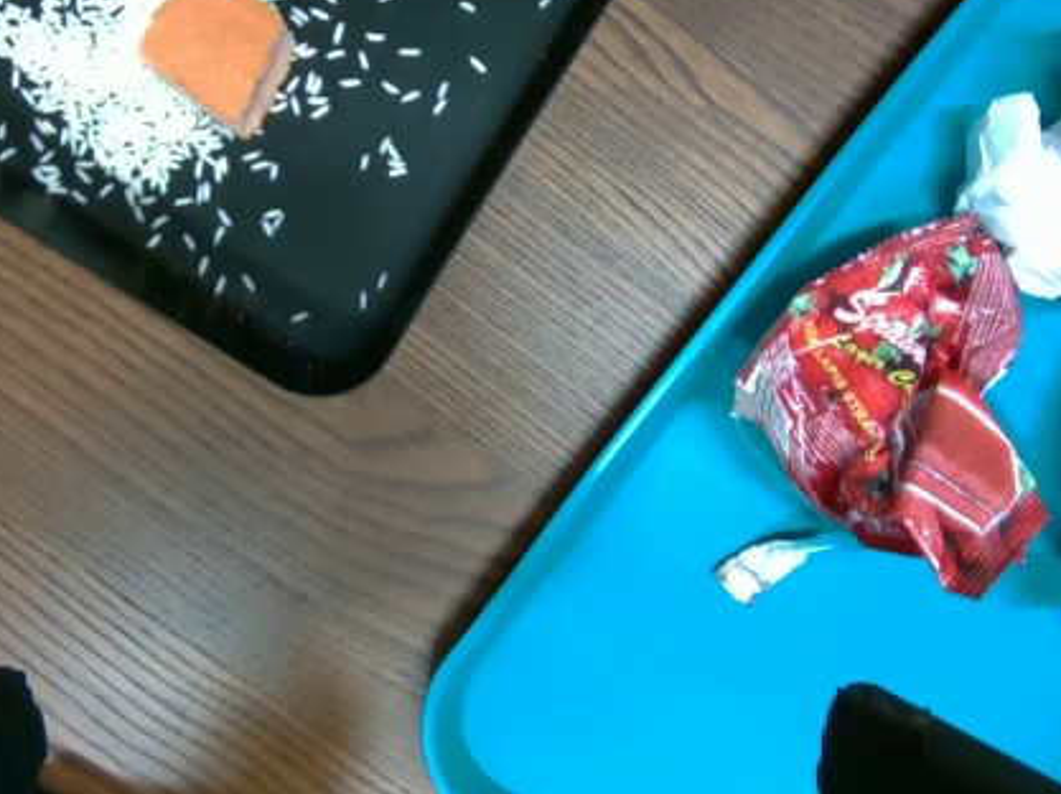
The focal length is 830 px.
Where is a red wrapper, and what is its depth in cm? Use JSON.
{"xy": [884, 352], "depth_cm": 27.2}
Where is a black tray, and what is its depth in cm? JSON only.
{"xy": [309, 319], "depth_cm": 29.0}
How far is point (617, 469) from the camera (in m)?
0.290
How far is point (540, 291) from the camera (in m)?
0.291
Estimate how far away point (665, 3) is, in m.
0.278
